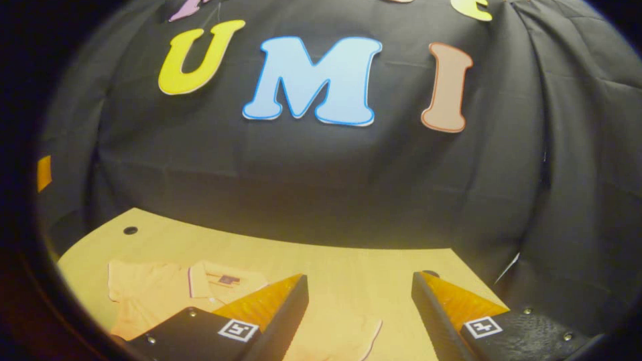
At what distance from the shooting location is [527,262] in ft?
1.203

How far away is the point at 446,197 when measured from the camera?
526mm

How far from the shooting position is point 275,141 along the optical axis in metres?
0.527

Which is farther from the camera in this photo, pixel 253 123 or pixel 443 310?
pixel 253 123

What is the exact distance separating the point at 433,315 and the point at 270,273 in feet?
1.349

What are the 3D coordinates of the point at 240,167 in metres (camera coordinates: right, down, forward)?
(-0.215, -0.040, 0.544)

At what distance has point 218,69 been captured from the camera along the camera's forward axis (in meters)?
0.501

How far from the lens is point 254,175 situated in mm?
547

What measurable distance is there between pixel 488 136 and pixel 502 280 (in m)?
0.559

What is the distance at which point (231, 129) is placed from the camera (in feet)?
1.733

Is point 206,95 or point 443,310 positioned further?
point 206,95

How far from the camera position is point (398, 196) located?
1.762 ft

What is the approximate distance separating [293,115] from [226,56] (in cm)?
32.9

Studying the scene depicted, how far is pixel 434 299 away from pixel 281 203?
49.8 cm

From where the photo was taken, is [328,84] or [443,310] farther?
[328,84]

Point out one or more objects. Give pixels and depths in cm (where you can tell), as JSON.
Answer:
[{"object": "shirt", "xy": [150, 289]}, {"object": "black cloth wall", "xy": [331, 179], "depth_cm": 53.8}]

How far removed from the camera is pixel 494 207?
479mm

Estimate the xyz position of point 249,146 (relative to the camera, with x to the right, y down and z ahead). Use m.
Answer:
(-0.189, -0.100, 0.533)
